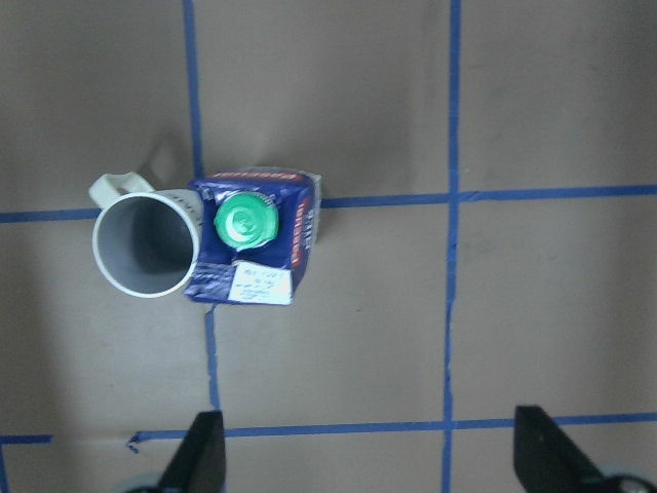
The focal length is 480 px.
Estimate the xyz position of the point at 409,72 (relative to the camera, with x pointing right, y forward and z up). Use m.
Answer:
(0.072, 0.439, 0.160)

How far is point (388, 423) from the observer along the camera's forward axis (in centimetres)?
50.4

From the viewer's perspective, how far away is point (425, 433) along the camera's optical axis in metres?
0.506

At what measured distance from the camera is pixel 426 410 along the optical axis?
1.643 feet

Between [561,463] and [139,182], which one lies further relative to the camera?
[139,182]

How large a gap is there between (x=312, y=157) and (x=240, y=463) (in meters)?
0.333

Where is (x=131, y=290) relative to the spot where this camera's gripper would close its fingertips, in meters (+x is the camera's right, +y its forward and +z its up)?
(-0.170, 0.221, 0.023)

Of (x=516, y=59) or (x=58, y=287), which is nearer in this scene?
(x=516, y=59)

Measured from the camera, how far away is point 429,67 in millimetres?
438

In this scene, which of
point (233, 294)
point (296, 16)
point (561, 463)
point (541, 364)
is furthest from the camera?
point (541, 364)

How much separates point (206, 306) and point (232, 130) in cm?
17.5

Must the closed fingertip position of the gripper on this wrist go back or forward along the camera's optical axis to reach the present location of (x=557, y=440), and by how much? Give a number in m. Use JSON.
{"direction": "back", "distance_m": 0.038}

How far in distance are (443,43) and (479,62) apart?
0.037 metres

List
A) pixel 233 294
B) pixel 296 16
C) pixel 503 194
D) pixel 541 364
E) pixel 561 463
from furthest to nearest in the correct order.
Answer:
pixel 541 364 → pixel 503 194 → pixel 296 16 → pixel 233 294 → pixel 561 463

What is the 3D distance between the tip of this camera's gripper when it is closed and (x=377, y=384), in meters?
0.348

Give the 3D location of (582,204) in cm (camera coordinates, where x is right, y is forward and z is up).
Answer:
(24.3, 46.0, 4.0)

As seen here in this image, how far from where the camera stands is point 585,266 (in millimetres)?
472

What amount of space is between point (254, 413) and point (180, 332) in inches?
4.54

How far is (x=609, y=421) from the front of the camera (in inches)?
19.78

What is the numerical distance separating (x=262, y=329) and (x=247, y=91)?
0.231m

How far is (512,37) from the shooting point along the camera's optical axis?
433 mm

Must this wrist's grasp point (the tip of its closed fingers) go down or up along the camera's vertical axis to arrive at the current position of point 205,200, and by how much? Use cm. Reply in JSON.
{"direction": "up", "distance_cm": 8.4}

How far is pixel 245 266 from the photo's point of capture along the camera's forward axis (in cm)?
27.3

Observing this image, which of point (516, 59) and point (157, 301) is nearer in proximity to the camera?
point (516, 59)

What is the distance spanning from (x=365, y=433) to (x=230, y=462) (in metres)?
0.149

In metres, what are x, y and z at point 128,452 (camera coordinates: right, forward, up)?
(-0.216, 0.510, -0.221)

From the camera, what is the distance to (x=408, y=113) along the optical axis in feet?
1.462
